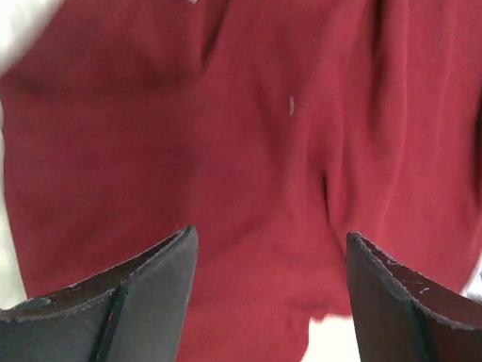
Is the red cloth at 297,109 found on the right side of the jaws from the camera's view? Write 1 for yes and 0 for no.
1

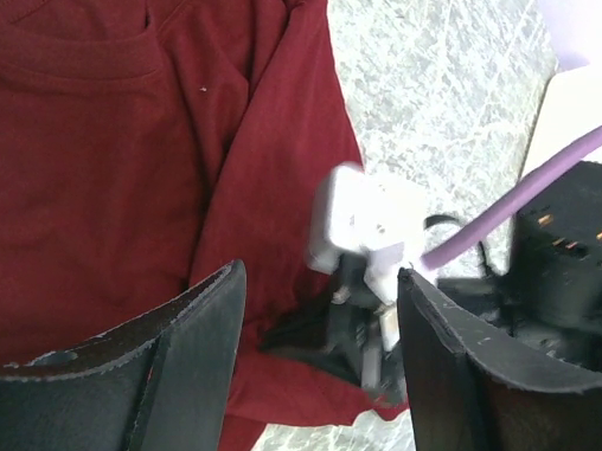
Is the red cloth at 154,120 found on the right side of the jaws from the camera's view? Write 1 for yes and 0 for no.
0

